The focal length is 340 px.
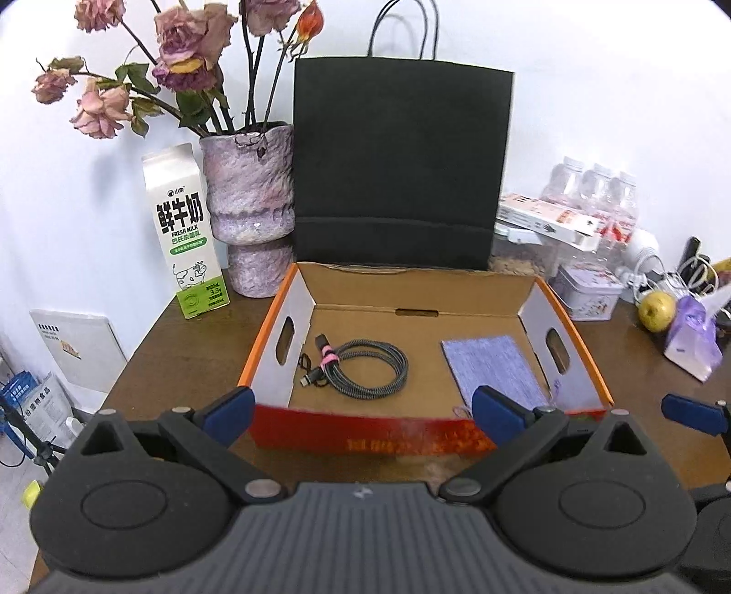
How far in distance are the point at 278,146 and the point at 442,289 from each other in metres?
0.28

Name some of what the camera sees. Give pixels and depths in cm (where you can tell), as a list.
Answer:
- coiled cable [361,366]
- worktop [192,347]: 39.9 cm
- purple cloth [496,366]: 37.1 cm
- cardboard box [539,299]: 40.8 cm

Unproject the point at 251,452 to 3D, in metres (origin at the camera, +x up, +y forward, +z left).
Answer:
(-0.137, 0.285, 0.105)

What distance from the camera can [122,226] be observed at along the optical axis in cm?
54.5

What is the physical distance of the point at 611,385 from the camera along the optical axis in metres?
0.35

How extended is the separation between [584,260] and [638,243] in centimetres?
13.2

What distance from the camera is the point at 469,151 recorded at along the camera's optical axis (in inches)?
13.95

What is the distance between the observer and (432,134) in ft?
1.15

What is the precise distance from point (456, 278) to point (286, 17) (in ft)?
1.21

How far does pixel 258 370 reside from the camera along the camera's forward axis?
289mm

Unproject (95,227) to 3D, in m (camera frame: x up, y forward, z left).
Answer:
(0.164, 0.545, 0.574)

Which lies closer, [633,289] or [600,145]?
[600,145]

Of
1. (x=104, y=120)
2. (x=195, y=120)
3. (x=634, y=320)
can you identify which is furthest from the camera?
(x=634, y=320)

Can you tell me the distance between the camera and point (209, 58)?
0.24 metres

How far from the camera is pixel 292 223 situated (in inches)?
17.28

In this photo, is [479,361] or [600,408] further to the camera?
[479,361]

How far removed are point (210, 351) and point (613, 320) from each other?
2.005 feet

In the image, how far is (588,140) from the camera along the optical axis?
16.62 inches
